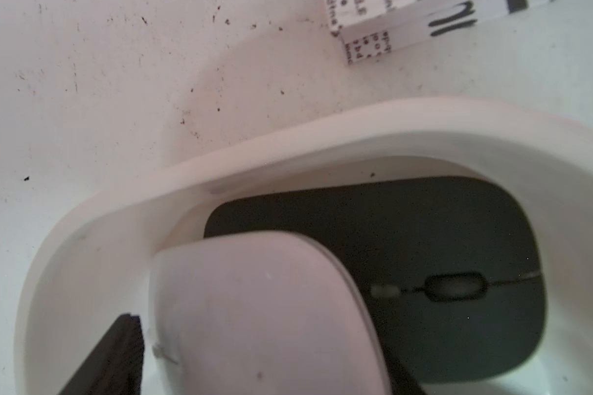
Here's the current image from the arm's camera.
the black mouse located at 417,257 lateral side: right
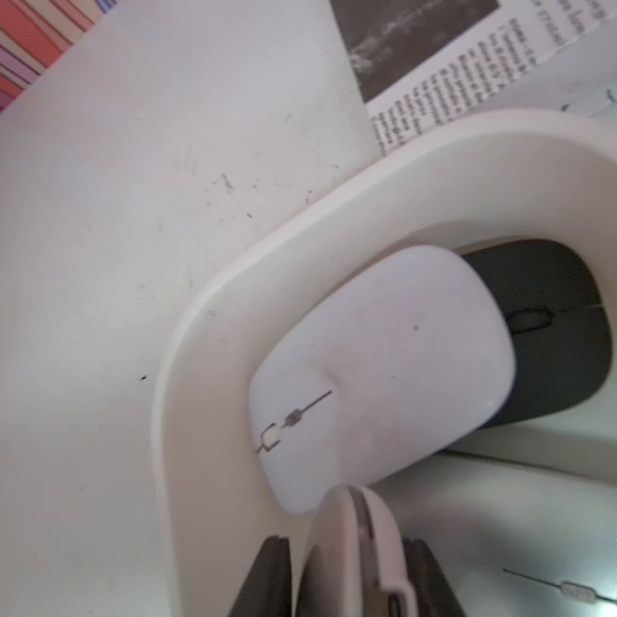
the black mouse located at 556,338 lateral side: right
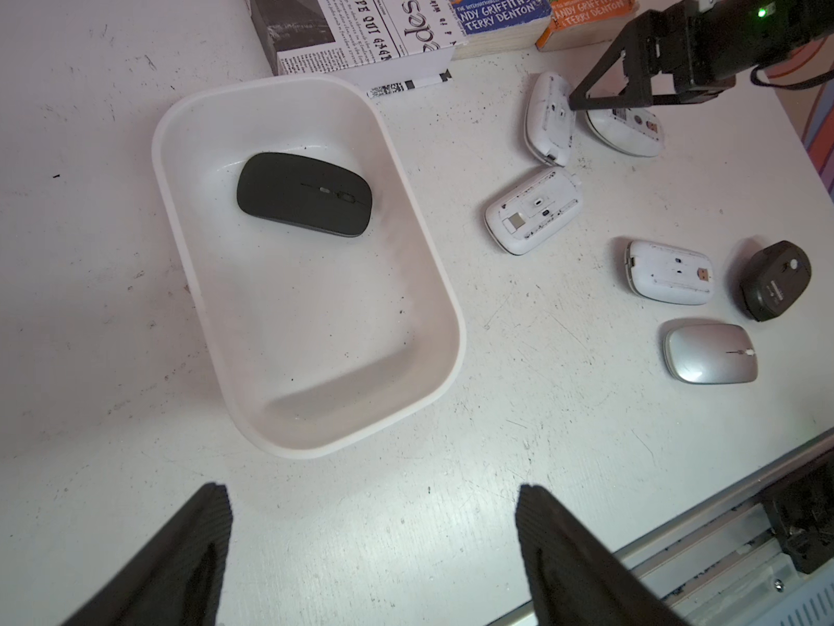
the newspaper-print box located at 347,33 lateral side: left
